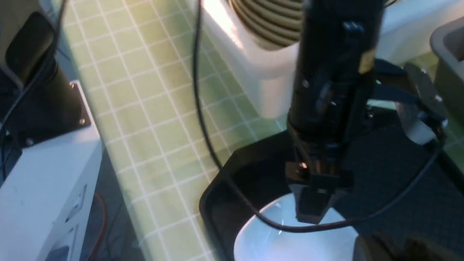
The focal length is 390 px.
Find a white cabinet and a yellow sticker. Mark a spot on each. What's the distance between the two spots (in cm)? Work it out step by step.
White cabinet: at (29, 206), depth ~ 50.9 cm
Yellow sticker: at (366, 61), depth ~ 27.7 cm
Gap in the image plane ~ 39.0 cm
Depth gap = 50.9 - 27.7 = 23.2 cm
Straight-line distance = sqrt(gap in the image plane**2 + depth gap**2) = sqrt(39.0**2 + 23.2**2) = 45.4 cm
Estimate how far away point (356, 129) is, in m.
0.307
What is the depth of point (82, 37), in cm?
59.5
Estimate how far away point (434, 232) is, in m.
0.442
